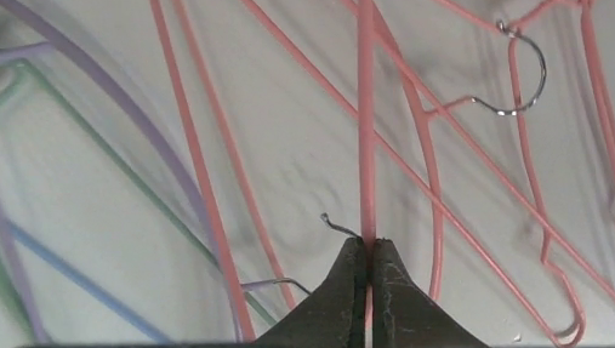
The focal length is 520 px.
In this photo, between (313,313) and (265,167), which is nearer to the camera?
(313,313)

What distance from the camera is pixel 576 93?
33.2 centimetres

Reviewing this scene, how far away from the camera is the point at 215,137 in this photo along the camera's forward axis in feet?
1.08

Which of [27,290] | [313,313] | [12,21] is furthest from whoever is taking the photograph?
[27,290]

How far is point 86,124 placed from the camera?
0.32m

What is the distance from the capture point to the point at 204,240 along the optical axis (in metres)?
0.34

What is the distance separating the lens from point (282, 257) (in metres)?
0.34

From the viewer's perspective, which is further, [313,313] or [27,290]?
[27,290]

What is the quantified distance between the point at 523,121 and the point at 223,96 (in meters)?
0.19

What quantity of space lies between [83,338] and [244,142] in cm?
15.9

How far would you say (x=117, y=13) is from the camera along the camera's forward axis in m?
0.32

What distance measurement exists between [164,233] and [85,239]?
0.05 meters

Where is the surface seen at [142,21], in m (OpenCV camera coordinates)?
(-0.094, -0.088, 0.318)

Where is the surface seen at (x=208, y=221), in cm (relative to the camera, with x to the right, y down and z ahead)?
(-6.0, 3.0, 33.5)

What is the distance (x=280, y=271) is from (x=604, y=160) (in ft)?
0.77

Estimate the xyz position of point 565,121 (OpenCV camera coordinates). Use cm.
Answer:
(17.5, -3.6, 33.4)

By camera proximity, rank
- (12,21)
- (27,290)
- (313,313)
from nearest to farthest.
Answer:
(313,313), (12,21), (27,290)

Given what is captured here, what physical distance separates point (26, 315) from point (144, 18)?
0.634ft

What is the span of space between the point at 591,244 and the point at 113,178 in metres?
0.32

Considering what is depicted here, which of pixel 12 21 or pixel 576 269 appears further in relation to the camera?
pixel 576 269

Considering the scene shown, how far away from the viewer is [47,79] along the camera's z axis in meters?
0.32

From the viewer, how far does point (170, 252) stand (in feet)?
1.10

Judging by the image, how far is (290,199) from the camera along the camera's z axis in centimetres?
33.5
